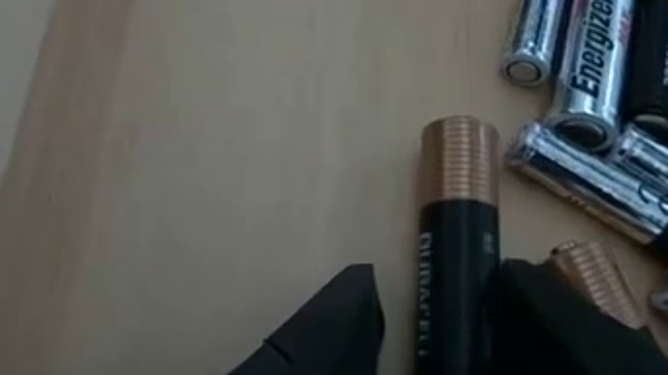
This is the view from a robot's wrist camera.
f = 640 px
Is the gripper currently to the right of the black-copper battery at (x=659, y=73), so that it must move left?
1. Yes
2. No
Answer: 2. No
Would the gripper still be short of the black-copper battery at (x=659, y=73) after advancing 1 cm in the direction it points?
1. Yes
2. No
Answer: 1. Yes
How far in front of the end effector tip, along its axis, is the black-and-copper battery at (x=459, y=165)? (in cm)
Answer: 0.8 cm
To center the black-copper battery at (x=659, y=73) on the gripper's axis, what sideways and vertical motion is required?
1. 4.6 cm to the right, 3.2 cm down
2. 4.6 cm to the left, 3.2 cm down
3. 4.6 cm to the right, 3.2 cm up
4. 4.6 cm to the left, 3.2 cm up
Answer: 3. 4.6 cm to the right, 3.2 cm up
